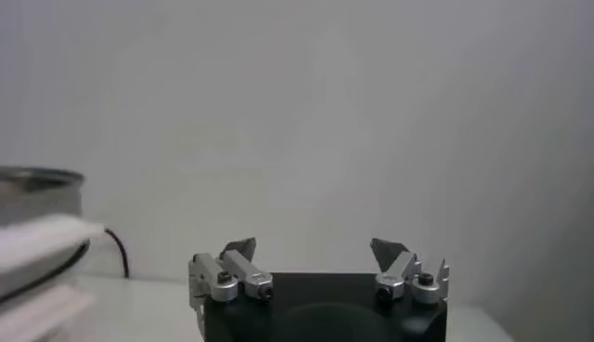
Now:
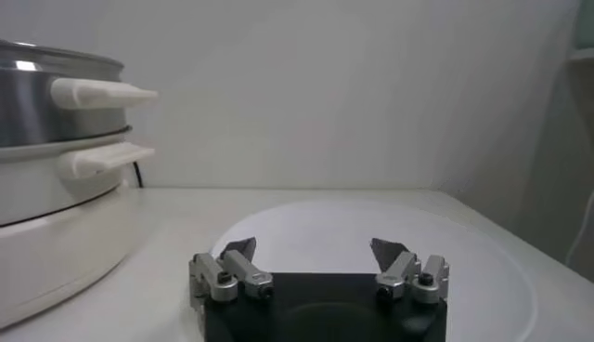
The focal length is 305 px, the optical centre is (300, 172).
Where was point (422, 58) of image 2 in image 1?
[456, 154]
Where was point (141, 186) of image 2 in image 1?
[127, 276]
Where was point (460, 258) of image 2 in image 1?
out of view
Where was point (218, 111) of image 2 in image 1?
[218, 202]
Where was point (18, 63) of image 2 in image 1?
out of view
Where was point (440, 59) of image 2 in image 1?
[478, 156]
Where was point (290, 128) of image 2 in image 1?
[298, 226]
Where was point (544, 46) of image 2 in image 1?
out of view
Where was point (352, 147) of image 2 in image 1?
[370, 252]
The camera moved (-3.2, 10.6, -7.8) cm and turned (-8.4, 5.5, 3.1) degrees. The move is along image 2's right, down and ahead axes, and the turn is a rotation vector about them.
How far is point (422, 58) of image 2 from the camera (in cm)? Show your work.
Same point in image 1: (456, 154)
Lens distortion: small
Without the rotation = (456, 154) rotated by (8.4, -5.5, -3.1) degrees = (421, 103)
Disparity in y = 103 − 58 = 45 px
Pixels from centre = 103 − 172 = -69 px
Depth = (focal length × move down − pixels from centre × move ahead) ÷ disparity = (305 × 10.6 − (-69) × (-7.8)) ÷ 45 = (3233 − 538.2) ÷ 45 = 2694.8 ÷ 45 = 59.9 cm
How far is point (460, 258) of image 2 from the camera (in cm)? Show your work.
Same point in image 1: out of view, so can't triangulate
Depth by eye ≈ 33.9 cm
